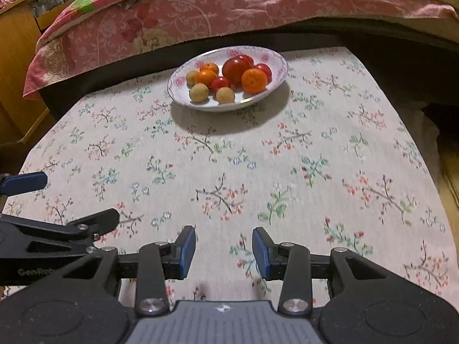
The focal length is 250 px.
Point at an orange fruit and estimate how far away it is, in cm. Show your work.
Pixel: (254, 80)
Endpoints: (241, 75), (265, 86)
Size in pixels = sqrt((265 - 241)**2 + (86 - 75)**2) = 26 px
True size ~ 3.4 cm
Depth = focal length * true size / size in pixels = 250 * 3.4 / 26 = 32.7 cm
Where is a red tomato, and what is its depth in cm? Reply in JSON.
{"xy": [234, 67], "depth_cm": 31.8}
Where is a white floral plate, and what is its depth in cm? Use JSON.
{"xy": [177, 89], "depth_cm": 34.2}
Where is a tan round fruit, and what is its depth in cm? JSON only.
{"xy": [225, 95], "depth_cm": 30.2}
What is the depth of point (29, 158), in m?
0.40
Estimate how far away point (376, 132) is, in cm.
24.5
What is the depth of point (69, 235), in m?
0.13
